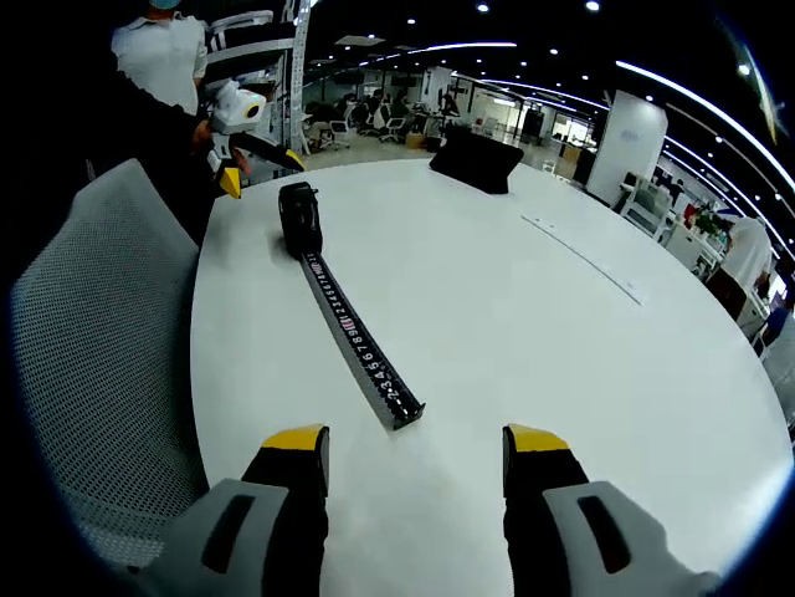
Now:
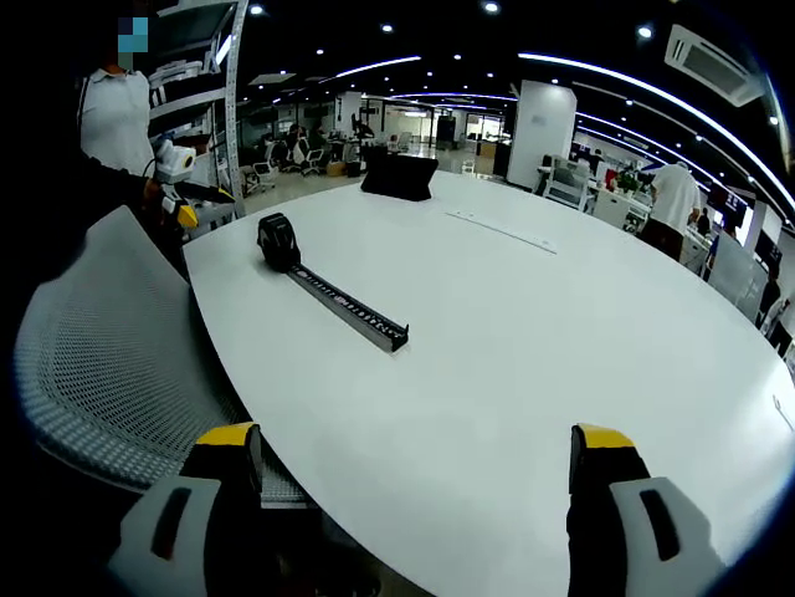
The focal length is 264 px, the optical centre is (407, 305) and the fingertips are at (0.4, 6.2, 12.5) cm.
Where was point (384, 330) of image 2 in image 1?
[391, 395]
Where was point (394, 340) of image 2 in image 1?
[400, 416]
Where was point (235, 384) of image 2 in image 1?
[193, 405]
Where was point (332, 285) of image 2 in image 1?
[345, 297]
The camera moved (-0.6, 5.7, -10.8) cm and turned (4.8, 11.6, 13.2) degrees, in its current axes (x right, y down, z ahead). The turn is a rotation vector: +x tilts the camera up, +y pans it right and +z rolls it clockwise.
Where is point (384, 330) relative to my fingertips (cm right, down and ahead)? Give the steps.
Match in image 1: (391, 395)
Lens distortion: small
Without the rotation = (391, 395) rotated by (-4.8, -11.6, -13.2) degrees = (360, 431)
Disparity in y = 431 − 330 = 101 px
Pixels from centre = 431 − 305 = 126 px
Depth = (focal length × move down − pixels from centre × move ahead) / disparity = (264 × 5.7 − 126 × (-10.8)) / 101 = (1504.8 − (-1360.8)) / 101 = 2865.6 / 101 = 28.4 cm
Right of the camera = (x − centre x) × depth / focal length = (384 − 407) × 28.4 / 264 = -2.5 cm
Down from the camera = (y − centre y) × depth / focal length = (330 − 305) × 28.4 / 264 = 2.7 cm
Offset = (right, down, depth) − fingertips = (-2.5, 2.7, 28.4) − (0.4, 6.2, 12.5) = (-2.9, -3.5, 15.9) cm
Between the fingers? no
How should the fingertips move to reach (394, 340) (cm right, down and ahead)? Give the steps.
Match in image 1: (400, 416)
Lens distortion: small
Without the rotation = (400, 416) rotated by (-4.8, -11.6, -13.2) degrees = (375, 450)
Disparity in y = 450 − 340 = 110 px
Pixels from centre = 450 − 305 = 145 px
Depth = (focal length × move down − pixels from centre × move ahead) / disparity = (264 × 5.7 − 145 × (-10.8)) / 110 = (1504.8 − (-1566)) / 110 = 3070.8 / 110 = 27.9 cm
Right of the camera = (x − centre x) × depth / focal length = (394 − 407) × 27.9 / 264 = -1.4 cm
Down from the camera = (y − centre y) × depth / focal length = (340 − 305) × 27.9 / 264 = 3.7 cm
Offset = (right, down, depth) − fingertips = (-1.4, 3.7, 27.9) − (0.4, 6.2, 12.5) = (-1.8, -2.5, 15.4) cm
Between the fingers? no
